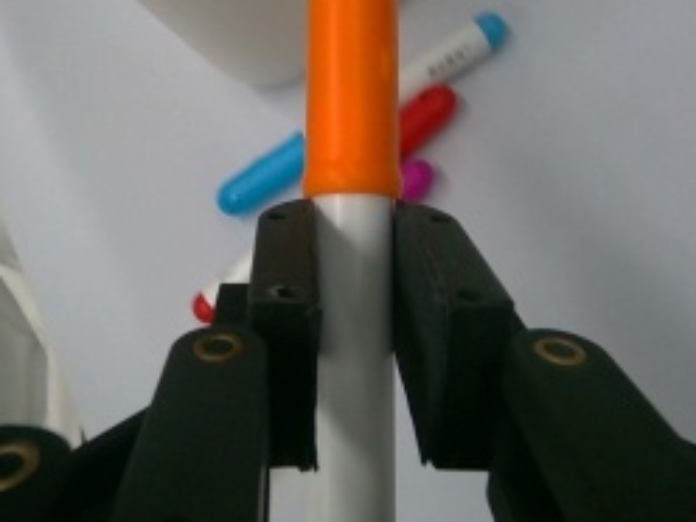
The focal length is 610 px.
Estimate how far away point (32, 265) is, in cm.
31.0
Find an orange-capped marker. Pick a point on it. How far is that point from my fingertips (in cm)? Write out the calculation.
Where the fingertips would meet: at (339, 240), depth: about 11.2 cm
Orange-capped marker: at (352, 127), depth: about 10.0 cm
Forward = object depth - fingertip depth = 10.0 - 11.2 = -1.2 cm
Right of the fingertips: about 0.1 cm
Down from the fingertips: about -1.9 cm
Straight-line distance = sqrt(forward^2 + right^2 + down^2) = sqrt((-1.2)^2 + 0.1^2 + (-1.9)^2) = 2.2 cm
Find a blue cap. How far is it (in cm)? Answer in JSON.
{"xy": [492, 26], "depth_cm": 23.7}
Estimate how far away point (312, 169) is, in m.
0.104
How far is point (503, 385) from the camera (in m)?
0.070
